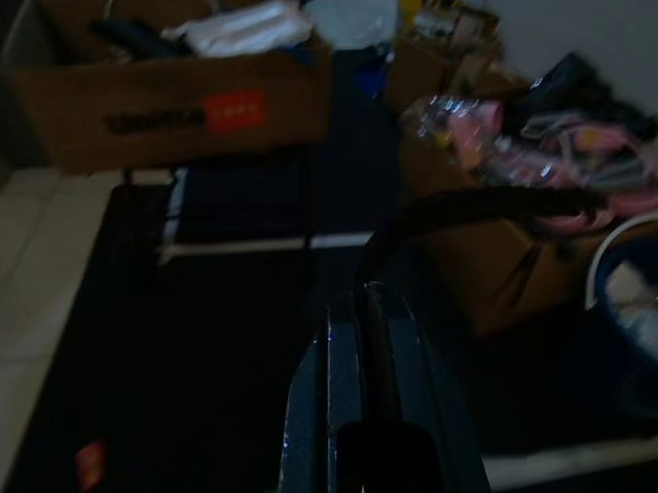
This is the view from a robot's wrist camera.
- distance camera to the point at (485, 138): 35.7 inches.
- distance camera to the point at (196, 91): 26.2 inches.
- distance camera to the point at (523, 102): 39.7 inches.
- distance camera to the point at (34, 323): 38.4 inches.
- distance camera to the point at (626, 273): 30.5 inches.
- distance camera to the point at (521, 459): 31.3 inches.
